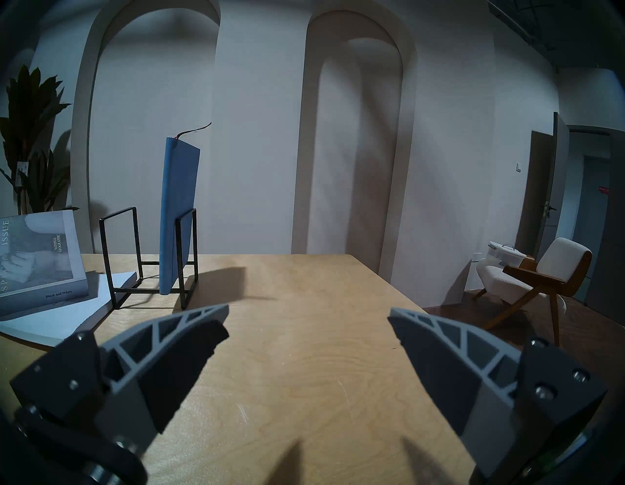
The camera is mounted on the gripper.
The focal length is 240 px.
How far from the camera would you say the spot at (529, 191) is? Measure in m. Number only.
2.350

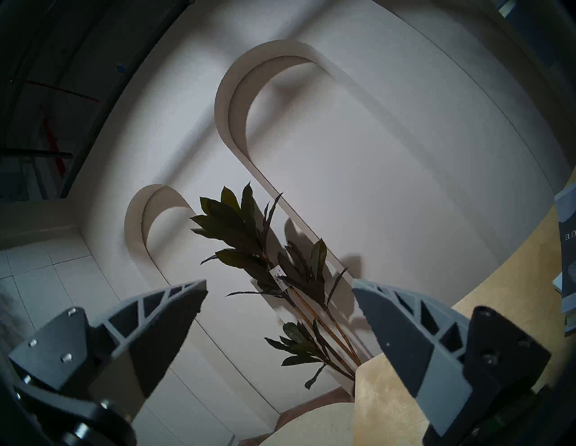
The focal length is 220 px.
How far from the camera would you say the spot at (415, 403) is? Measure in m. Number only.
0.275

